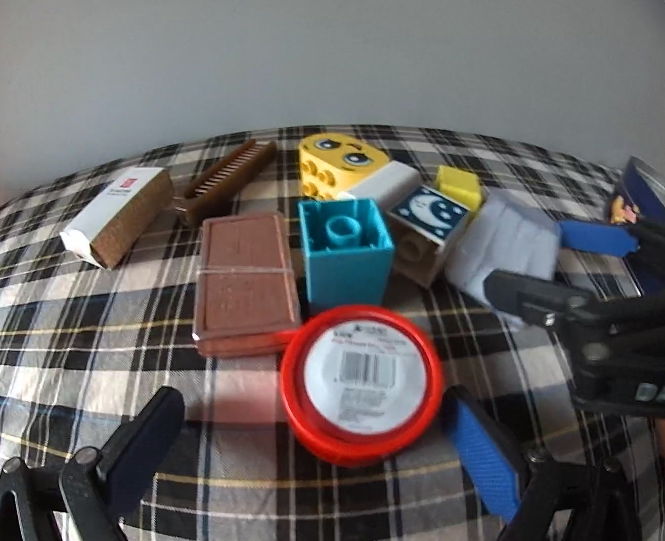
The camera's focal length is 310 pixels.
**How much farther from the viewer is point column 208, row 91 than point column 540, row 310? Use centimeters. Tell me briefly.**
About 15.2 centimetres.

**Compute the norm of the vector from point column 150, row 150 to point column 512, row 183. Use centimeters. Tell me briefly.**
Close to 34.6 centimetres.

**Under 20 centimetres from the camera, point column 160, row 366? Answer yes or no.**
Yes.

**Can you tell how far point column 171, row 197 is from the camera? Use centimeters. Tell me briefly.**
Estimated at 19.4 centimetres.

